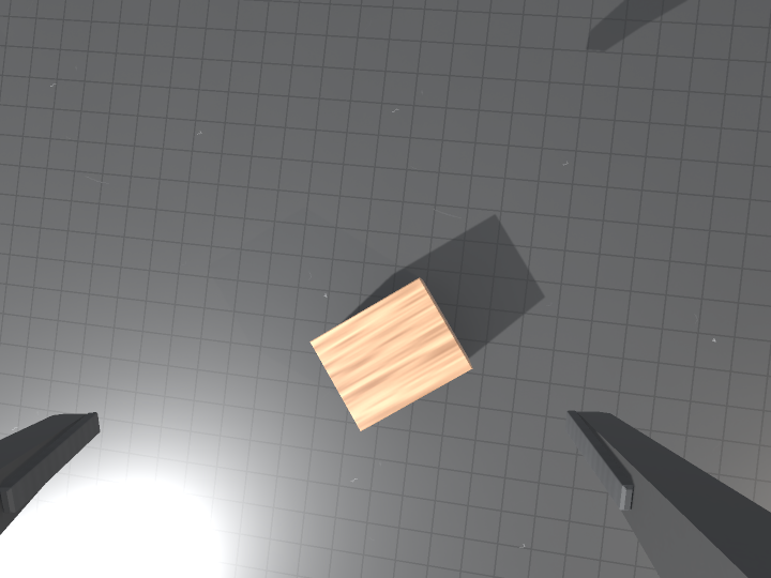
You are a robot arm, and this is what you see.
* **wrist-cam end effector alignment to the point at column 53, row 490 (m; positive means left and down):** +0.14, +0.09
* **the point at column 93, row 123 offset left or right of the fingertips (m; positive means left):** +0.12
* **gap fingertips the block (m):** 0.09
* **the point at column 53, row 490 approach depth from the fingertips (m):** 0.12
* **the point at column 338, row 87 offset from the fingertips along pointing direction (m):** 0.14
